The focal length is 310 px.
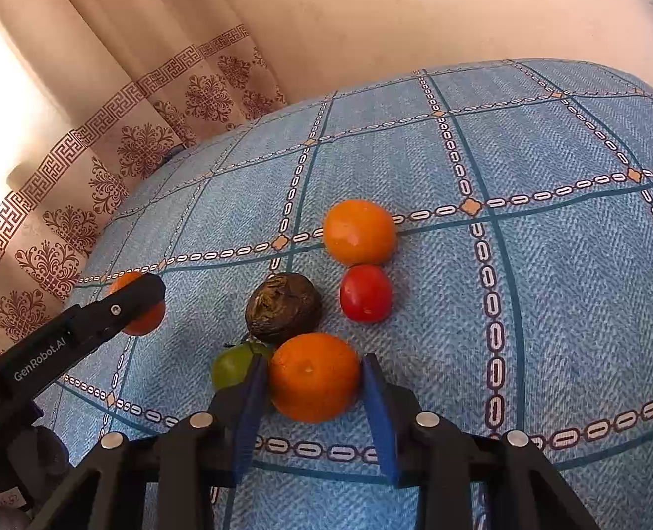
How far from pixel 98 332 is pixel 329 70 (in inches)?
40.70

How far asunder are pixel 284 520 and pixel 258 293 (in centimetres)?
11.3

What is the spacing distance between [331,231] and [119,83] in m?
0.58

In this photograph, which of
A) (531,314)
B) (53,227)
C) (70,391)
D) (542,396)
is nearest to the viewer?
(542,396)

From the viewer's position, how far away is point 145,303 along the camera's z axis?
0.477 ft

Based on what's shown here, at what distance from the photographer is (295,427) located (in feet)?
0.41

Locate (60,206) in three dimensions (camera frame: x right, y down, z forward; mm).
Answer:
(-471, -118, 383)

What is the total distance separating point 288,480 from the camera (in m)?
0.11

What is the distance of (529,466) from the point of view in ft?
0.17

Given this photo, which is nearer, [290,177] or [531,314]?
[531,314]

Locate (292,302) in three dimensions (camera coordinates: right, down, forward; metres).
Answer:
(-0.017, 0.018, 0.148)

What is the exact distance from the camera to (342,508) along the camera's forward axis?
9.6 centimetres

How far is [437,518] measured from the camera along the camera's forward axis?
0.136ft

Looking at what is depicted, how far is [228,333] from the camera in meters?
0.18

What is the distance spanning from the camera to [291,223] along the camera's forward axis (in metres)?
0.21

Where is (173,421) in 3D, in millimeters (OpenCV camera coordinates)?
(-93, 95, 152)

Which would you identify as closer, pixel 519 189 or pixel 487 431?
pixel 487 431

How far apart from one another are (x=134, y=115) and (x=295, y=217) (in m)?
0.50

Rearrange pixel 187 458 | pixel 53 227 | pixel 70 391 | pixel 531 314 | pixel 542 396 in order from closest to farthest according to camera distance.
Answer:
pixel 187 458
pixel 542 396
pixel 531 314
pixel 70 391
pixel 53 227

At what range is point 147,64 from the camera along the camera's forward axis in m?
0.48

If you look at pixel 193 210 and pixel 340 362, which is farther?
pixel 193 210

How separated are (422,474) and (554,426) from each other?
0.07m

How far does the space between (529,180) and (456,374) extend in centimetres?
12.9
